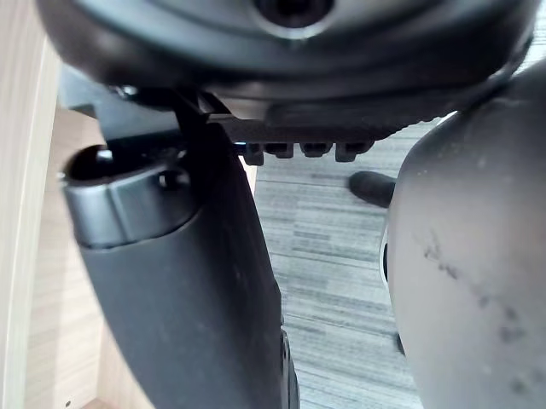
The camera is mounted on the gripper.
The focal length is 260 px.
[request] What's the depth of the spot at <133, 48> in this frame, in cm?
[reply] 4.0 centimetres.
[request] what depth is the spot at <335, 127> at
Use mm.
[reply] 74 millimetres.
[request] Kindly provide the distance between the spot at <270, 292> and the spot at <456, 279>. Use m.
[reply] 0.053 metres.
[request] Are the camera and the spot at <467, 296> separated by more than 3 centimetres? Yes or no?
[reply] Yes.
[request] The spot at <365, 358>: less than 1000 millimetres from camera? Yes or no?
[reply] Yes.
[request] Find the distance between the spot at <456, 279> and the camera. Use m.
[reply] 0.074 metres.
